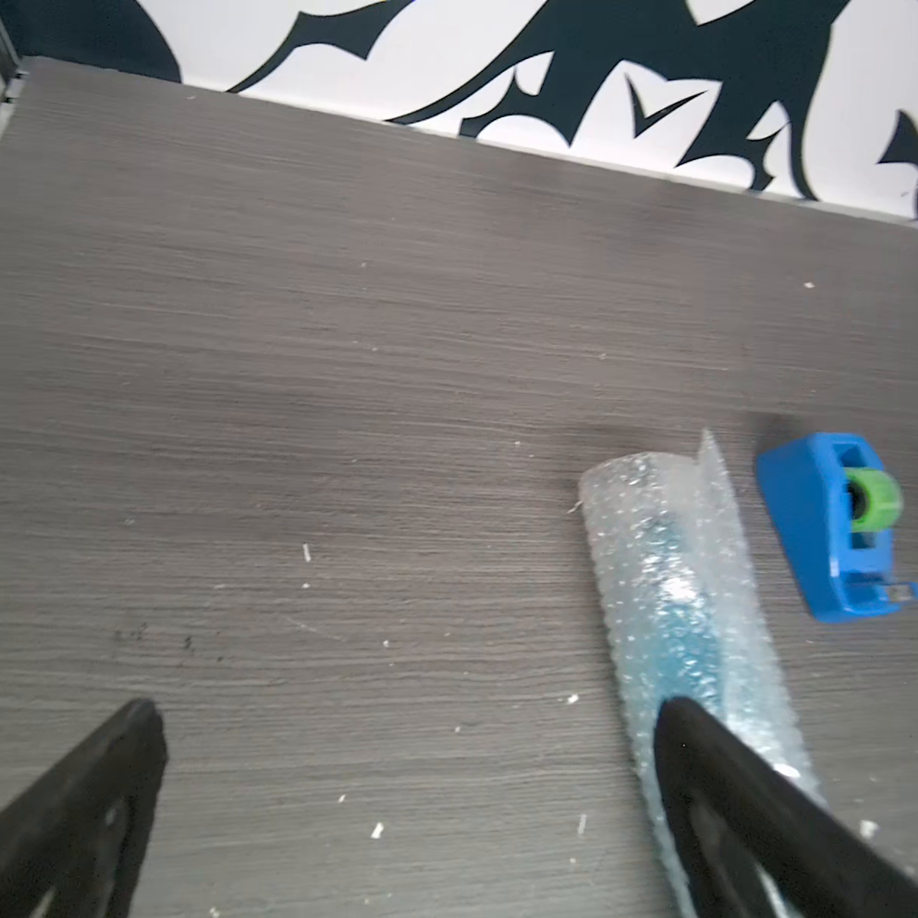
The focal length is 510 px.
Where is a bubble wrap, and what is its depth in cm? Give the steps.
Pixel: (669, 549)
Endpoints: (622, 696), (774, 653)
Apparent size = √((774 − 622)² + (696 − 653)²) = 158 px
True size ≈ 7.9 cm
Depth = focal length × true size / apparent size = 510 × 7.9 / 158 = 25.5 cm
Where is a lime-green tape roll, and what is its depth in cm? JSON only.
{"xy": [878, 492], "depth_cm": 33.7}
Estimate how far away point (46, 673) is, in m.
0.258
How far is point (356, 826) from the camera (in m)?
0.256
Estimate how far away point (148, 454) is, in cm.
31.3
